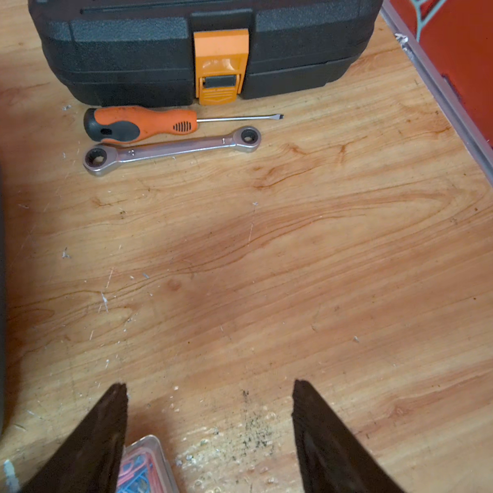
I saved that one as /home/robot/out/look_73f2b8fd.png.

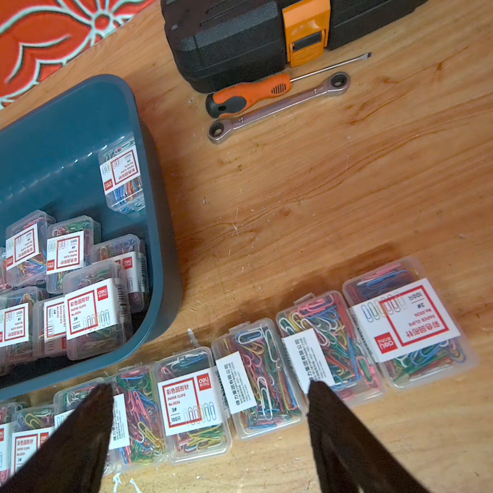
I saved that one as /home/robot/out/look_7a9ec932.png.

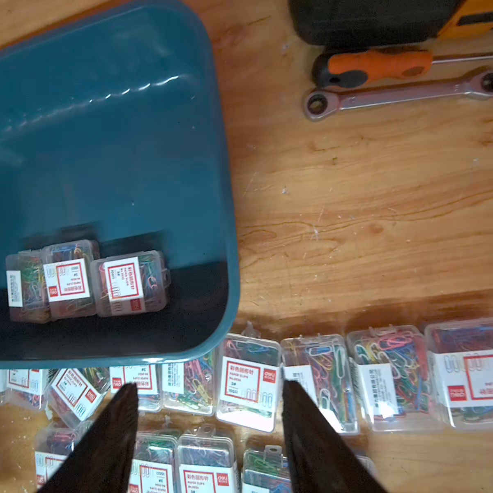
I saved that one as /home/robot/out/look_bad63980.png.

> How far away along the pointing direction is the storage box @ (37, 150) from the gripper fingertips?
10.0 inches
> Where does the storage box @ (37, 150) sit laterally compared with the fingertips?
7.7 inches left
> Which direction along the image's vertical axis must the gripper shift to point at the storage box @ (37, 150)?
up
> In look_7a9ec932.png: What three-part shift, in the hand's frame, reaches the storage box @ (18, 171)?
9.5 inches left, 0.3 inches up and 10.8 inches forward
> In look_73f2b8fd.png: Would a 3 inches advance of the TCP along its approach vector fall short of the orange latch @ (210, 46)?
yes
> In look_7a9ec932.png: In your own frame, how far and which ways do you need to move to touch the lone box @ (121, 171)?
3.8 inches left, 0.8 inches up and 8.8 inches forward
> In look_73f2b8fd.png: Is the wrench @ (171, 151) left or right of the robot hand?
left
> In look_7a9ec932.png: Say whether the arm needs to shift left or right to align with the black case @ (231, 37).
right
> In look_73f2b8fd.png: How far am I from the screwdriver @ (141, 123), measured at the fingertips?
7.2 inches
